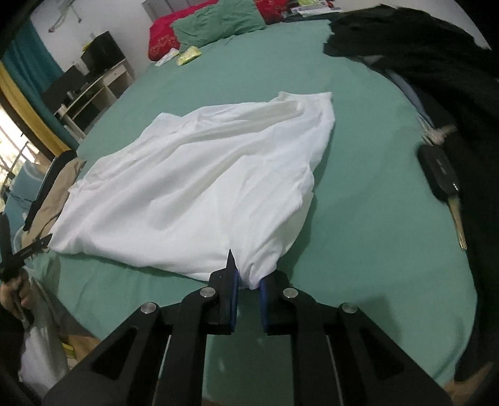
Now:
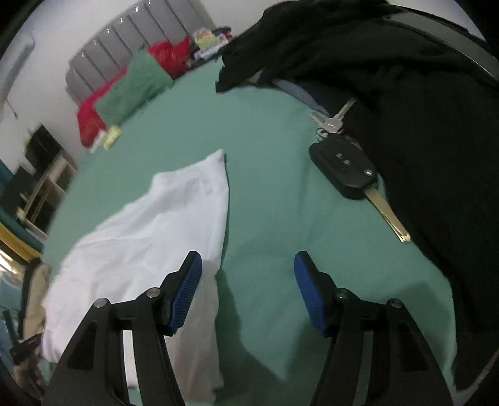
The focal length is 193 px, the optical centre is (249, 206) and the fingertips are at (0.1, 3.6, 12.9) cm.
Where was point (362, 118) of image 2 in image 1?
[456, 143]
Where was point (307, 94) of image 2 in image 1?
[417, 98]
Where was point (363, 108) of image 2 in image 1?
[458, 137]
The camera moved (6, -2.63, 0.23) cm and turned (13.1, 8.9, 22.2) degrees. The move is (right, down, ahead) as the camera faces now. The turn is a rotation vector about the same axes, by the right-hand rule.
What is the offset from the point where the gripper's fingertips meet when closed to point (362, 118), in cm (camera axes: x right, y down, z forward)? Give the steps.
Same point in image 1: (456, 143)
Lens distortion: too large to triangulate
Depth by eye ≈ 14.6 cm
Right of the camera ≈ 10.7 cm
Down from the camera ≈ -8.3 cm
From the fingertips = (right, down, depth) - fingertips = (10.7, -8.3, 14.6) - (0.1, 3.6, 12.9) = (10.6, -11.9, 1.7) cm
Between the fingers? no
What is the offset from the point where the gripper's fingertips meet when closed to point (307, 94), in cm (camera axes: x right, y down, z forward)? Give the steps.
Same point in image 1: (417, 98)
Lens distortion: too large to triangulate
Depth by eye ≈ 22.3 cm
Right of the camera ≈ 7.9 cm
Down from the camera ≈ -15.3 cm
From the fingertips = (right, down, depth) - fingertips = (7.9, -15.3, 22.3) - (0.1, 3.6, 12.9) = (7.8, -18.9, 9.4) cm
Between the fingers? no
